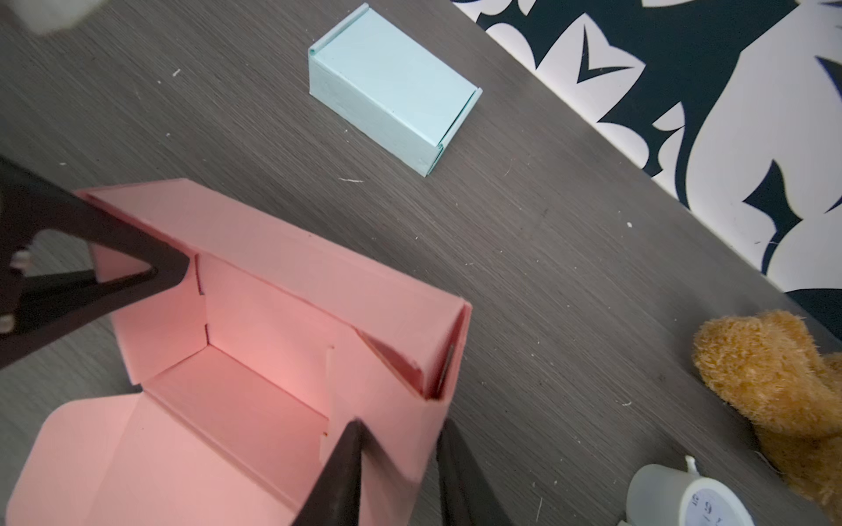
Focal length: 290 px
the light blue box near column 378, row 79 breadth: 153 millimeters.
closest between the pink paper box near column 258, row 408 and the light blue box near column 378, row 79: The pink paper box.
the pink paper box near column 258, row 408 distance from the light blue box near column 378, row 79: 279 millimeters.
